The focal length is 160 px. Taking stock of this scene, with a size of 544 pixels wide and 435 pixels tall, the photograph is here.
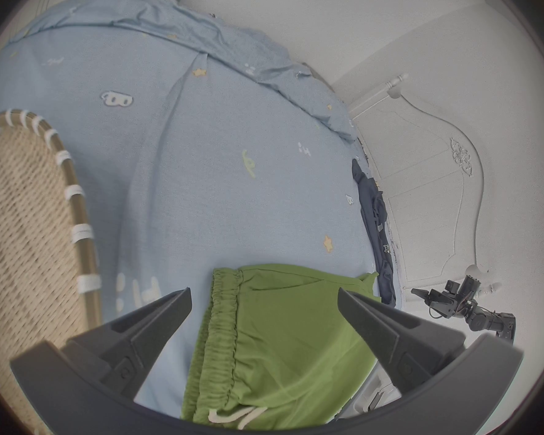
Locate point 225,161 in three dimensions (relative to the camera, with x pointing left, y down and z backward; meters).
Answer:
(0.067, -0.083, -0.219)

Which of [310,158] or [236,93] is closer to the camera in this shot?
[236,93]

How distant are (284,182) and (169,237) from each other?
8.47 inches

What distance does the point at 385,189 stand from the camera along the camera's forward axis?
2.842 ft

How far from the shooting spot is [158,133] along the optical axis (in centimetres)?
16.0

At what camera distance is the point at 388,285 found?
47.4 centimetres

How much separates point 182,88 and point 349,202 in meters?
0.52

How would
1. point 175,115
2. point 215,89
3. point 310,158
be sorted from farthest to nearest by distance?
point 310,158 > point 215,89 > point 175,115

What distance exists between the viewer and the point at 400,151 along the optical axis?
0.78 meters

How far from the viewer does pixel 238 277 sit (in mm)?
167

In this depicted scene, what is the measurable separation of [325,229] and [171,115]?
0.35 meters

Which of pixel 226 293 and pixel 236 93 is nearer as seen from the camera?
pixel 226 293

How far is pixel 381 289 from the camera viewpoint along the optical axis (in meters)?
0.47

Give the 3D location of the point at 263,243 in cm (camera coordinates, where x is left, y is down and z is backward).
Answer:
(1.2, 3.6, -22.1)

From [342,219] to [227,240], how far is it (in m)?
0.33

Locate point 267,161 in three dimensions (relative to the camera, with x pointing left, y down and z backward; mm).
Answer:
(8, -101, -279)

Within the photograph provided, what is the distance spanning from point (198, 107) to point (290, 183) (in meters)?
0.21

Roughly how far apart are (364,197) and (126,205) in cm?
68.9

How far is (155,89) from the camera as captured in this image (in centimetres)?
16.8

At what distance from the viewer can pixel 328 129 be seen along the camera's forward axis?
1.990 feet

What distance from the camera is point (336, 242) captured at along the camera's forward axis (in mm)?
353

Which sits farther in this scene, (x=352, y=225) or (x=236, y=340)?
(x=352, y=225)

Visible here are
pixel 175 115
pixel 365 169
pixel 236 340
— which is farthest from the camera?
pixel 365 169
